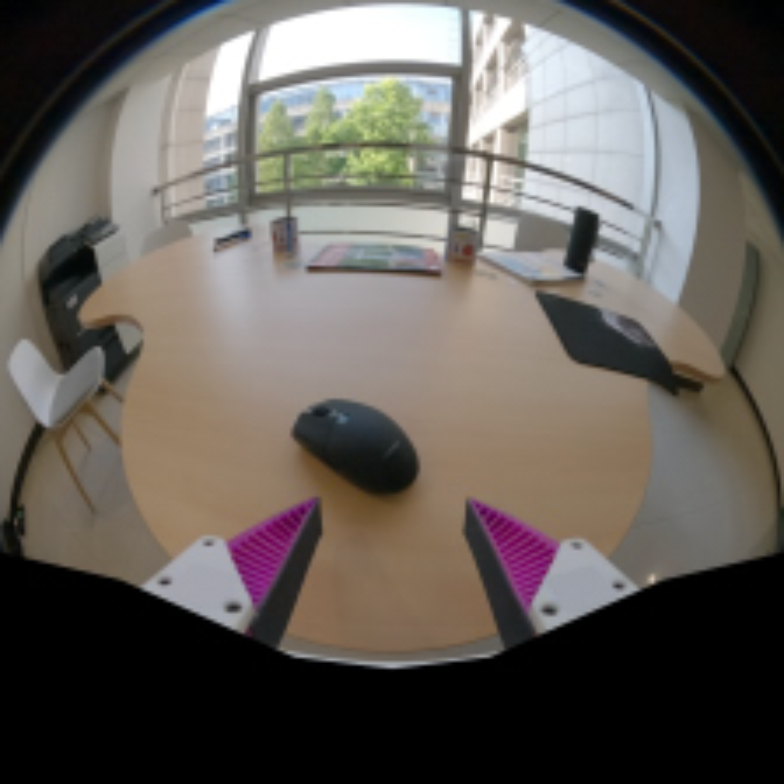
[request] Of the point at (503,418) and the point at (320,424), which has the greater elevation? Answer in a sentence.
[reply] The one that's higher is the point at (320,424).
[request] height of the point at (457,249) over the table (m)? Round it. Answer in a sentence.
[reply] Measured up from the table, the point at (457,249) is at 0.04 m.
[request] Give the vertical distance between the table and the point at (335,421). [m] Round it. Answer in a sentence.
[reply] Measured up from the table, the point at (335,421) is at 0.03 m.
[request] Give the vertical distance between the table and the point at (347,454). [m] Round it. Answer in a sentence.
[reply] The point at (347,454) is 0.03 m above the table.
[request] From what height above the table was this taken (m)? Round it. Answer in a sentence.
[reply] The lens's height over the table is 0.21 m.
